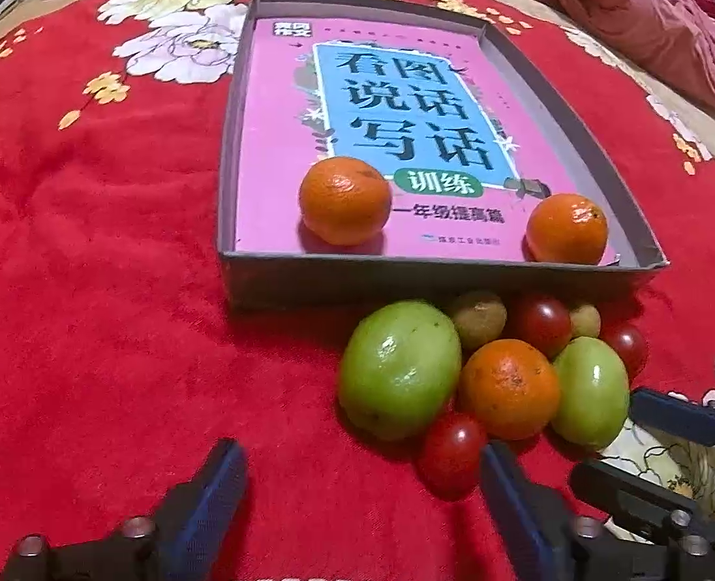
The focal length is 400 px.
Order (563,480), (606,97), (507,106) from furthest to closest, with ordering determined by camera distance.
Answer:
(606,97)
(507,106)
(563,480)

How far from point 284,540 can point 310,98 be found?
9.41 inches

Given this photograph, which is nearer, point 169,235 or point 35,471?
point 35,471

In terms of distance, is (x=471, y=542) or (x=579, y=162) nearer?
(x=471, y=542)

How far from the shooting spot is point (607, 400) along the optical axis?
0.14 metres

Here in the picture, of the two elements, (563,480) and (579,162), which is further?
(579,162)

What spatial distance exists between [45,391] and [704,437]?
11.51 inches

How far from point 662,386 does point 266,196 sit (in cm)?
23.4

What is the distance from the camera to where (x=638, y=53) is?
1.710 ft

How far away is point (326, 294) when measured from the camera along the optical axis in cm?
15.9

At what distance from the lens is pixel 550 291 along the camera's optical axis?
0.17m

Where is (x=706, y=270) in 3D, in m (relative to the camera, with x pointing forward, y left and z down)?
(0.233, -0.278, -0.027)

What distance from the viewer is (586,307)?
17.4 cm

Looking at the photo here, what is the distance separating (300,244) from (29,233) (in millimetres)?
148

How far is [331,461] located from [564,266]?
0.12 metres

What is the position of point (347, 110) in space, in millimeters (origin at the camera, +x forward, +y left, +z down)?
(233, 7, -112)

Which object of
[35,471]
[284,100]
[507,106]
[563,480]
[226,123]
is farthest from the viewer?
[507,106]

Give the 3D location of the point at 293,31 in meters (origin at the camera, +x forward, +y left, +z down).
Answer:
(0.292, 0.055, -0.225)

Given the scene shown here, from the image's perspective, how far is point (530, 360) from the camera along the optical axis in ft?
0.48

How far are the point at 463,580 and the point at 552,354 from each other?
105 millimetres

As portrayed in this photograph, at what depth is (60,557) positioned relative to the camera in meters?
0.06

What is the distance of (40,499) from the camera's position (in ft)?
0.33

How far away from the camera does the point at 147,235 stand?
167 millimetres
